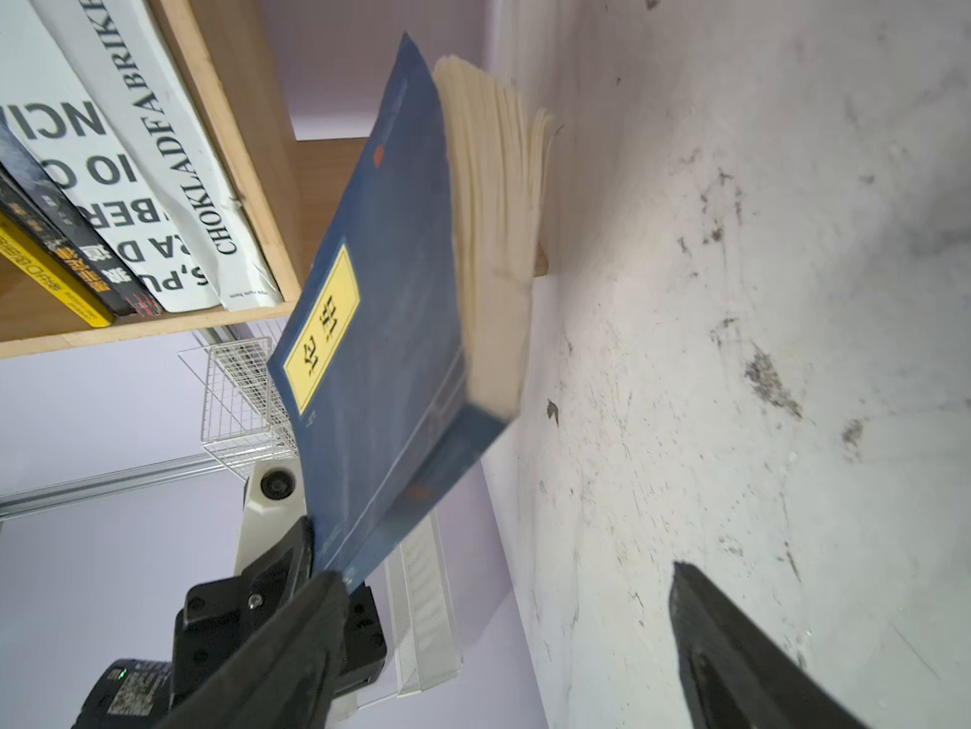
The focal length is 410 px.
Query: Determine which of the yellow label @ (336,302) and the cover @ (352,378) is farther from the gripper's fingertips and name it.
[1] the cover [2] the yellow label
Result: [2]
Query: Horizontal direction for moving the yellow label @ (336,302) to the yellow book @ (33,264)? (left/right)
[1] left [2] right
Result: [1]
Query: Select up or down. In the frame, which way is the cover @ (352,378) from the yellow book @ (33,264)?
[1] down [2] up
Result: [1]
